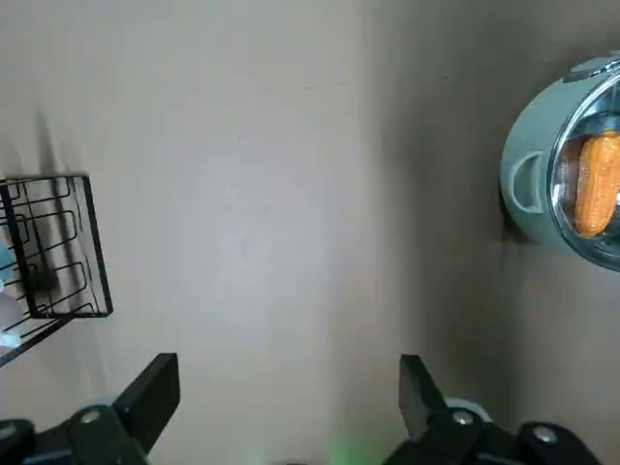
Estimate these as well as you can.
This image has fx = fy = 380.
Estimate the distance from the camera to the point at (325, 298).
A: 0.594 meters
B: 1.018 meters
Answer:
A
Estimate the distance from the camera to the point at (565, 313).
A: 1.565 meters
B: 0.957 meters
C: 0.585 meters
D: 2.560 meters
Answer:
C
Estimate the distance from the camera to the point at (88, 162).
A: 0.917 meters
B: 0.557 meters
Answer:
B
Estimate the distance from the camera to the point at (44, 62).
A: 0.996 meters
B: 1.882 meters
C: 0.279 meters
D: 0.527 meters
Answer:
D
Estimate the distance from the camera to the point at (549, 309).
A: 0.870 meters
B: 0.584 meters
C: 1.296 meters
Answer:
B
